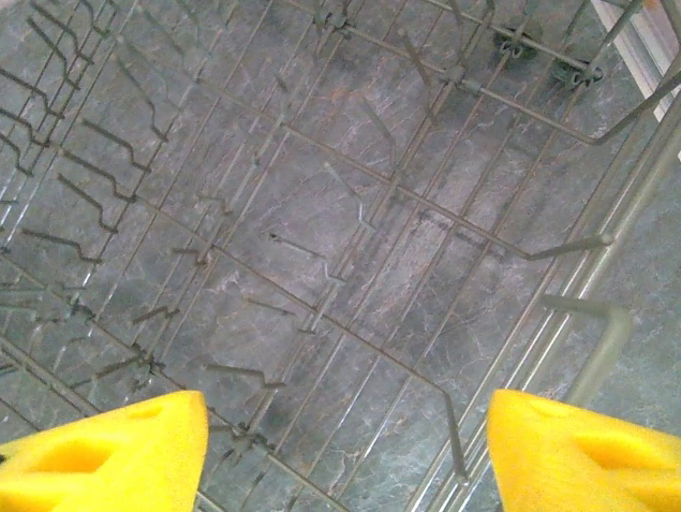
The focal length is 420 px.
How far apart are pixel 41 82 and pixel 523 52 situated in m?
0.458

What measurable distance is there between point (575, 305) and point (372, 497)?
25.1 cm

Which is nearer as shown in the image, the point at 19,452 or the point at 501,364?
the point at 19,452

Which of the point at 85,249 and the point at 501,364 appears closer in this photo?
the point at 501,364

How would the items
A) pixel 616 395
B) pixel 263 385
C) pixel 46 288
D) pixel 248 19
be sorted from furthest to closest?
1. pixel 46 288
2. pixel 248 19
3. pixel 263 385
4. pixel 616 395

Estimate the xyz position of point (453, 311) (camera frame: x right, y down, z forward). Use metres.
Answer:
(0.086, 0.043, 0.320)

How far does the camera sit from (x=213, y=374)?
360 millimetres

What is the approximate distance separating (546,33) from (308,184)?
0.720ft

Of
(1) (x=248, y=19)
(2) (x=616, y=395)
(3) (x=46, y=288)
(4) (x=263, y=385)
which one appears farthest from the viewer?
(3) (x=46, y=288)

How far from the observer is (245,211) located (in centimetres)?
36.1

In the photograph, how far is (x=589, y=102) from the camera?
12.13 inches

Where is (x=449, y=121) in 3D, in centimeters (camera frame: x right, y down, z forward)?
(8.7, -10.6, 33.0)

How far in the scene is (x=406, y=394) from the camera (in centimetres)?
32.3

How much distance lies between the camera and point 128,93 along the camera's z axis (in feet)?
1.311

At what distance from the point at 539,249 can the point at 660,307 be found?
0.290 ft

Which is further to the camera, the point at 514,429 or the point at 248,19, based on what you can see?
the point at 248,19

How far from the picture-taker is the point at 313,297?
0.345 m

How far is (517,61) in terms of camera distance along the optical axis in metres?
0.322

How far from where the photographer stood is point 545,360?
0.531ft

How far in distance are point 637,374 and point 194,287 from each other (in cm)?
35.0

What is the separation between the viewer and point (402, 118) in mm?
339

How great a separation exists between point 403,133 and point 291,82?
111mm

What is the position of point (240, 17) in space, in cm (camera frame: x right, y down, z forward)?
(-9.1, -21.7, 37.8)
